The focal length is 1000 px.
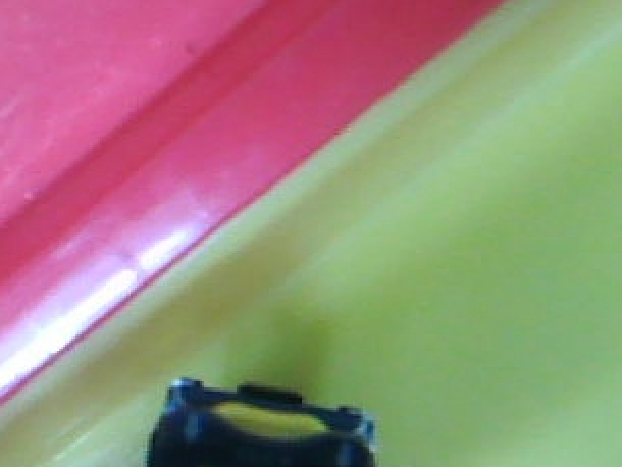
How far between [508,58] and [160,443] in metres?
0.084

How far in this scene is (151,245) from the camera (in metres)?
0.137

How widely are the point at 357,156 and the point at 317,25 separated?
2.8 cm

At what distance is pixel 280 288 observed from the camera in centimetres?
16.6

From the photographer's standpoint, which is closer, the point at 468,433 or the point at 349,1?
the point at 349,1

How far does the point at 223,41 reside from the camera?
0.534 feet

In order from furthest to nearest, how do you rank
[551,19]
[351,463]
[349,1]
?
[551,19]
[349,1]
[351,463]

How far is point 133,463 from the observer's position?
16.9 cm

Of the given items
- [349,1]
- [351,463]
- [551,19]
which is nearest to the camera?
[351,463]

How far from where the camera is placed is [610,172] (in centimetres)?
16.6

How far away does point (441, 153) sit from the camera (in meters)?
0.165

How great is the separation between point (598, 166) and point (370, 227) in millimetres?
37

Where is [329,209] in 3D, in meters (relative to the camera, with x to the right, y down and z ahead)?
(0.003, -0.004, 0.163)

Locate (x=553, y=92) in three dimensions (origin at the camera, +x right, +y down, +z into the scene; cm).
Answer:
(3.8, -2.2, 16.5)

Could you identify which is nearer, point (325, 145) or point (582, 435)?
point (325, 145)

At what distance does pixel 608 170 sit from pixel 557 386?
0.116 ft

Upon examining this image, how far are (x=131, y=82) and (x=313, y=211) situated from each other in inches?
1.44

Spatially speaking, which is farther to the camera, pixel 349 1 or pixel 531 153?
pixel 531 153

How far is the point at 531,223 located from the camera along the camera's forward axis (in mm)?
166

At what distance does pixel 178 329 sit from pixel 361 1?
0.200 ft

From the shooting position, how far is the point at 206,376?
16.7 cm

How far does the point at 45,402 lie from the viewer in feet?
0.523

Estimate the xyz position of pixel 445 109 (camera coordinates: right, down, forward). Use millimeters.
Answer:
(21, -19, 161)
